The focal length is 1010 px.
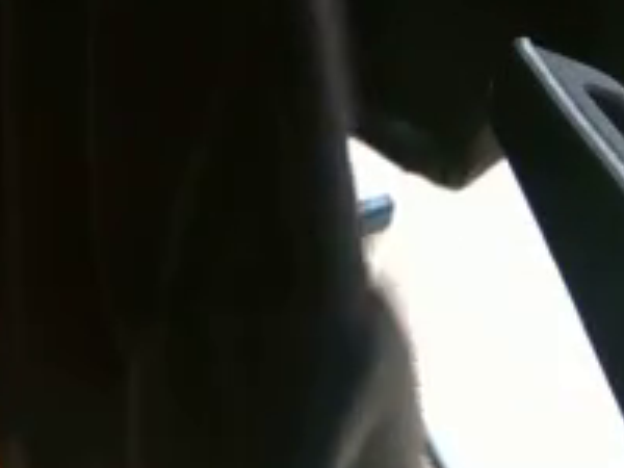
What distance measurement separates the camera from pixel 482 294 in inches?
53.42

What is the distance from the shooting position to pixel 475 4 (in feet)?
1.91

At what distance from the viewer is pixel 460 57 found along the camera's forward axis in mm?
617

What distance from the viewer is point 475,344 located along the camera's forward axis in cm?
131.6

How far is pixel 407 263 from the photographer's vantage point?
4.479ft

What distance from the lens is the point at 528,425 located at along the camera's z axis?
4.162ft

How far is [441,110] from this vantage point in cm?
65.3
